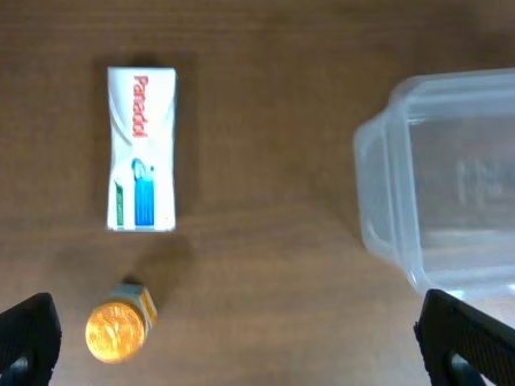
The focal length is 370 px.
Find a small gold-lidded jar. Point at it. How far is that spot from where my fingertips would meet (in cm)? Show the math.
Where the fingertips would meet: at (239, 312), depth ≈ 9.5 cm
Small gold-lidded jar: at (122, 318), depth ≈ 24.8 cm
Ahead = object depth - fingertip depth = 24.8 - 9.5 = 15.3 cm
Right of the fingertips ≈ -7.9 cm
Down from the fingertips ≈ 5.9 cm
Distance = sqrt(ahead^2 + right^2 + down^2) = sqrt(15.3^2 + (-7.9)^2 + 5.9^2) = 18.2 cm
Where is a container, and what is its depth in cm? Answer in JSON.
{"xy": [483, 175], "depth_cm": 32.6}
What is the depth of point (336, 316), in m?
0.312
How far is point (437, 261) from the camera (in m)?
0.319
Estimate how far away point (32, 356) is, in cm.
8.3
